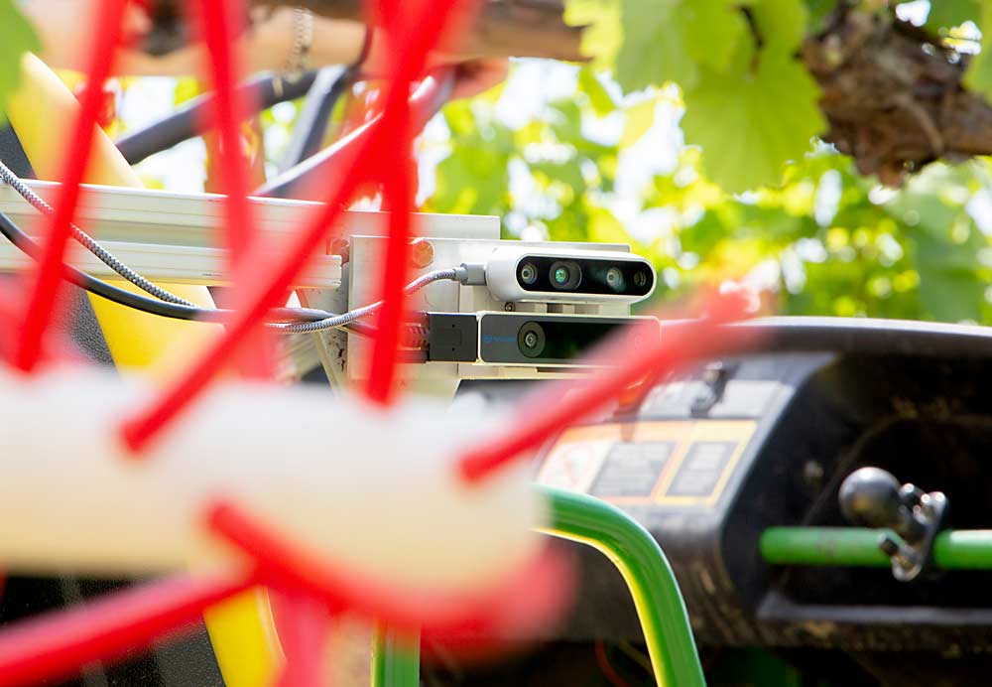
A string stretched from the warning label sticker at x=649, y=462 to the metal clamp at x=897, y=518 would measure 20 centimetres.
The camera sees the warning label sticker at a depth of 147 centimetres.
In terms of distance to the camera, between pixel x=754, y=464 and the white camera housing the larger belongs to pixel x=754, y=464.
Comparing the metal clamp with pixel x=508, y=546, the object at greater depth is the metal clamp.
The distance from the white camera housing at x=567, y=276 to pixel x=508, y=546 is 34 centimetres.
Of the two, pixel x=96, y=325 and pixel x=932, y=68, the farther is pixel x=932, y=68.
